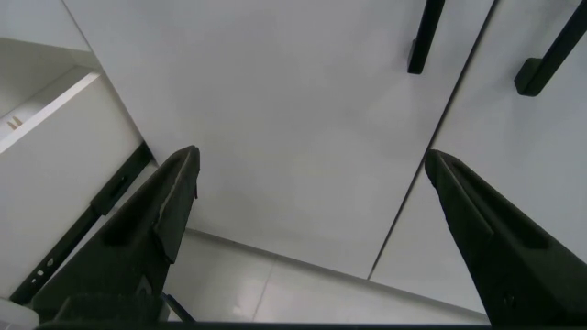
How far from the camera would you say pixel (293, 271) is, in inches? 28.3 inches.
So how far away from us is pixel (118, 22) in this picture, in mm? 327 millimeters.
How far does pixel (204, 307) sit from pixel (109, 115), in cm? 47.1 centimeters.
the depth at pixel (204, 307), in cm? 68.5 centimeters.
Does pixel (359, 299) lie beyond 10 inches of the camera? Yes.
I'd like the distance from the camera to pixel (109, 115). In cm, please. 45.3 centimeters.
